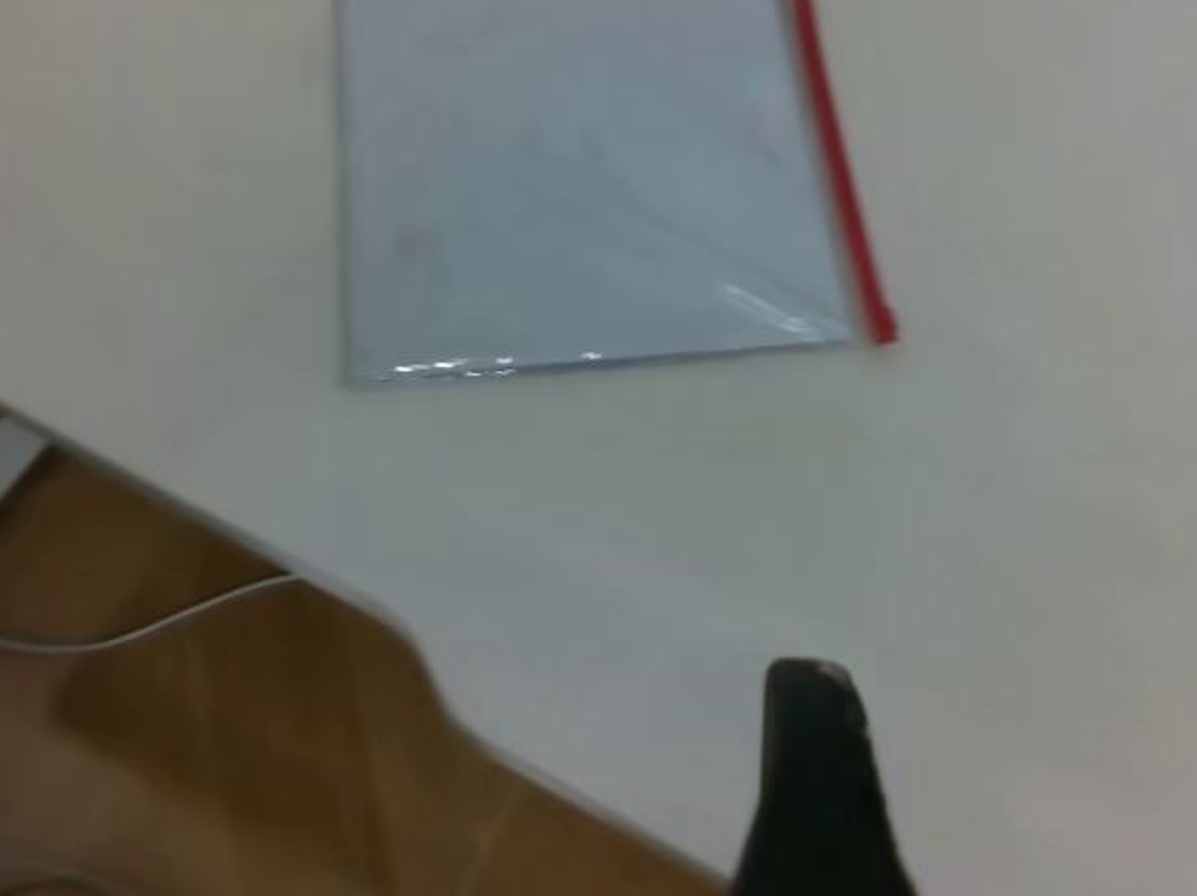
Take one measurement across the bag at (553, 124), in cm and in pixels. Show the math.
True size ≈ 23.4 cm
Edge pixels: (338, 130), (835, 118)
Size in the image = √((835 - 338)² + (130 - 118)²) = 497 px
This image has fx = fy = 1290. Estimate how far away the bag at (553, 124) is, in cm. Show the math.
Depth = focal length · true size / size in the image = 1290 · 23.4 / 497 = 60.7 cm
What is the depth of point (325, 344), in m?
0.55
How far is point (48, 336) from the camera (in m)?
0.55
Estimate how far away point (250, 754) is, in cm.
131.6
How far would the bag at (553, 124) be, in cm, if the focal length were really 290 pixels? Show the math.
Depth = focal length · true size / size in the image = 290 · 23.4 / 497 = 13.7 cm
